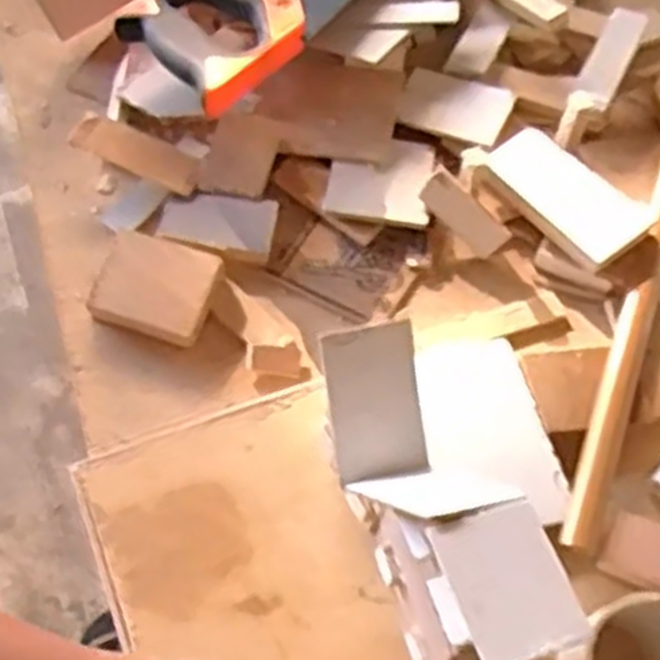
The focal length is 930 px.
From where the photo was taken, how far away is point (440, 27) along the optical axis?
695mm

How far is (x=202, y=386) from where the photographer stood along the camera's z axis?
1.897ft

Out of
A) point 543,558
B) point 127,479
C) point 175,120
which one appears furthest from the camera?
point 175,120

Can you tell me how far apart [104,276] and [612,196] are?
1.087 ft

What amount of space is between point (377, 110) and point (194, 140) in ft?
0.431

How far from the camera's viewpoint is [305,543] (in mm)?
503

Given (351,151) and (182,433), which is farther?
(351,151)

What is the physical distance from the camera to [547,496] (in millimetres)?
541

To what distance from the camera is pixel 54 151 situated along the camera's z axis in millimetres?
661

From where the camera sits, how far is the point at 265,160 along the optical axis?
2.118 ft

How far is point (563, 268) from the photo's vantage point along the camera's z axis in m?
0.623

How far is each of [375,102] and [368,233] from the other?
0.106 m

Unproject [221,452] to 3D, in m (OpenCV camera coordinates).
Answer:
(-0.063, 0.070, 0.529)

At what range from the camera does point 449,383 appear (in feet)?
1.891

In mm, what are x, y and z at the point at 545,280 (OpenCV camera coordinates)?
(138, -33, 629)

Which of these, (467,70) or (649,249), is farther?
(467,70)

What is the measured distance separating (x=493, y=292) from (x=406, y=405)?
8.15 inches

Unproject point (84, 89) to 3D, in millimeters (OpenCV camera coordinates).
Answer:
(-186, -182, 684)

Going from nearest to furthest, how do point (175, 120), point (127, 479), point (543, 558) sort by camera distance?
point (543, 558) → point (127, 479) → point (175, 120)

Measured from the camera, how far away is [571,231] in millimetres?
600

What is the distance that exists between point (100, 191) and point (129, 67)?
0.317 feet

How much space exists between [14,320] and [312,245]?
106.5cm

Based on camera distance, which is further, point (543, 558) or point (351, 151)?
point (351, 151)
